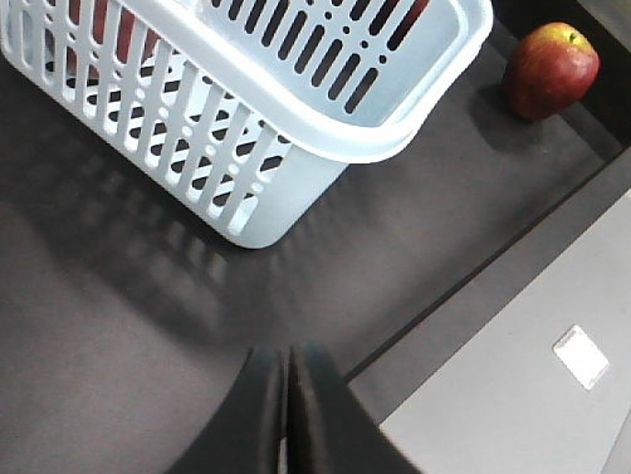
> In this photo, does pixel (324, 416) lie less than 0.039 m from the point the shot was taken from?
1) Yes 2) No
2
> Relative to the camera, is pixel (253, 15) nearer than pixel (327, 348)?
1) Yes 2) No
2
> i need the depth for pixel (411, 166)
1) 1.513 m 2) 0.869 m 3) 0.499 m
3
